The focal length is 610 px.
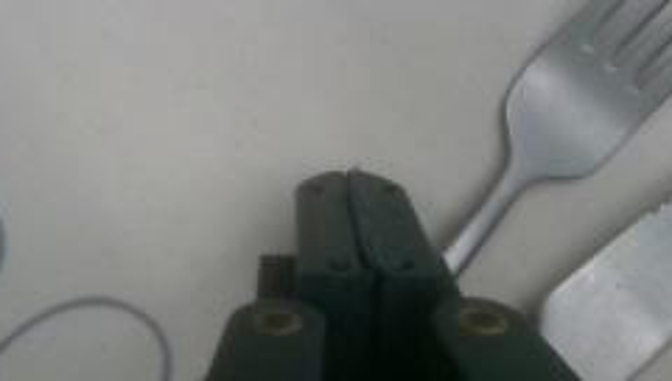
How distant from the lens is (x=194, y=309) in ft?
0.363

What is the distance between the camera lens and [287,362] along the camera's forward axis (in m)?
0.063

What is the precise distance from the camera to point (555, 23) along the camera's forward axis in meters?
0.125

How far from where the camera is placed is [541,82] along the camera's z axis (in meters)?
0.123

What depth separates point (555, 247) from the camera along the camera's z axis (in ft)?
0.396

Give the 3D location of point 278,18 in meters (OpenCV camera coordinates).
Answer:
(-0.011, -0.033, 0.117)

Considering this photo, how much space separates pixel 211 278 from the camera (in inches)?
4.39

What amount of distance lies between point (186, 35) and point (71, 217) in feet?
0.132

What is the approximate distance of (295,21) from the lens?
0.117m

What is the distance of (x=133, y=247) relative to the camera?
0.110m

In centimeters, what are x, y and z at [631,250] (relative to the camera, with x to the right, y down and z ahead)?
(5.6, 1.1, 12.0)

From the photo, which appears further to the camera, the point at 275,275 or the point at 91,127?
the point at 91,127

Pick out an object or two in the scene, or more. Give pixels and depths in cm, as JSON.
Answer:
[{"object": "pale wooden tray", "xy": [119, 12], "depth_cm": 11.3}, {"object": "silver fork", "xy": [595, 65], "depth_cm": 12.5}]

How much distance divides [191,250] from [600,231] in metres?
0.079

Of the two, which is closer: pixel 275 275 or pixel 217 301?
pixel 275 275

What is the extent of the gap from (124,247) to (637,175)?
0.328 feet
